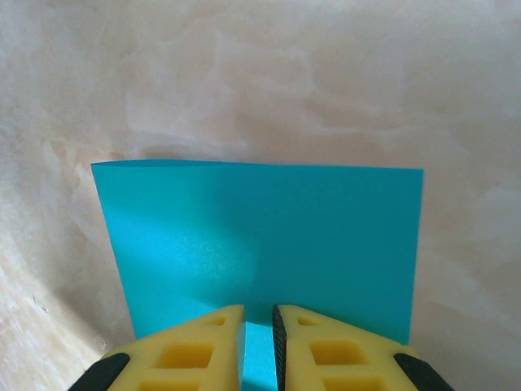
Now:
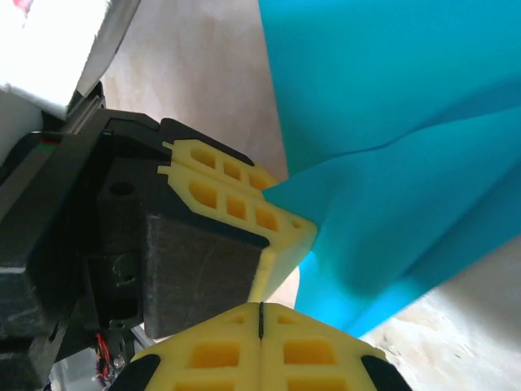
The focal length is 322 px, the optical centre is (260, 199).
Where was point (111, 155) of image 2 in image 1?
out of view
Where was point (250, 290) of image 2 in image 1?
moved
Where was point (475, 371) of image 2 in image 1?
out of view
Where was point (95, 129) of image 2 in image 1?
out of view
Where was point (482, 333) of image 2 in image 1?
out of view
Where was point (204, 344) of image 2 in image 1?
on the gripper
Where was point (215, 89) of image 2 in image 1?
[89, 294]
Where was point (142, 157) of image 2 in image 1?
out of view
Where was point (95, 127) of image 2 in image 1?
out of view
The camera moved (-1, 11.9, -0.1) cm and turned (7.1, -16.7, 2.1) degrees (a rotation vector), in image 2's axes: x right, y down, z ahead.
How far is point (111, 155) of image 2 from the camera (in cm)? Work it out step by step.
In image 1: out of view, so can't triangulate
Depth by eye ≈ 10.1 cm
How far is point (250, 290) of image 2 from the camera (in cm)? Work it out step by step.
In image 1: it moved, so can't triangulate
Depth by eye ≈ 10.3 cm
